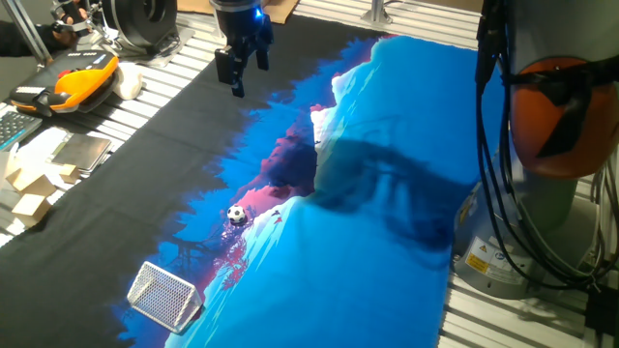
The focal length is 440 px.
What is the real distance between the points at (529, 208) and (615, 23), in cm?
29.5
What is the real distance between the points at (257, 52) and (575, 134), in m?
0.559
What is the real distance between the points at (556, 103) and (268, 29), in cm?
51.1
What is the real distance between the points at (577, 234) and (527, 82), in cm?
30.5
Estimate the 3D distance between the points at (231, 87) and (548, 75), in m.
0.507
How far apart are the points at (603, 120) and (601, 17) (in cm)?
10.1
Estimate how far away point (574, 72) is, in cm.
44.6
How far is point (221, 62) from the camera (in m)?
0.730
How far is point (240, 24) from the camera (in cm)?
70.5
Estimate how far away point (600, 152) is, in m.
0.465
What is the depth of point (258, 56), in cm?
84.0
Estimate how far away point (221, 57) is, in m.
0.724
